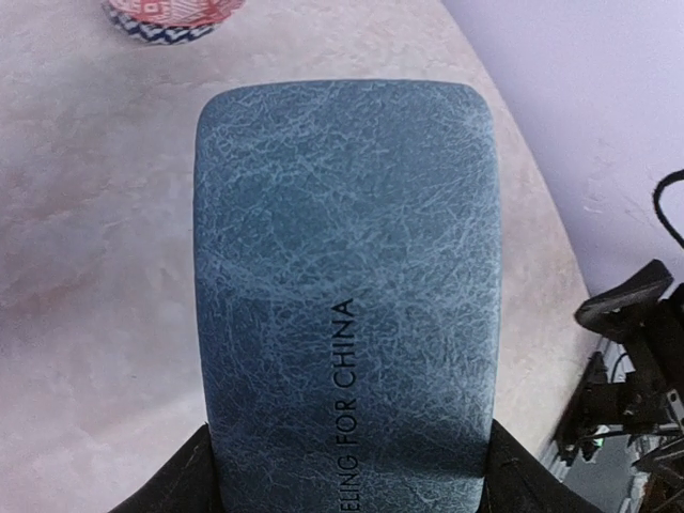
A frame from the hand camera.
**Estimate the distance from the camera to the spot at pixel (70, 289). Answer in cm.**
roughly 17.9 centimeters

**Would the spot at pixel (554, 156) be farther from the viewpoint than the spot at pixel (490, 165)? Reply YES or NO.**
YES

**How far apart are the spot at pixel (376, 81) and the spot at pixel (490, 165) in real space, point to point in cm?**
roughly 3.0 centimeters

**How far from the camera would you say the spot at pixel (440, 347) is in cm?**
roughly 7.6 centimeters

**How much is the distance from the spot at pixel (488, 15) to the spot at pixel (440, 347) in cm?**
roughly 67.2 centimeters

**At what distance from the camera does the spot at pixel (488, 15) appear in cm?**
roughly 52.9 centimeters

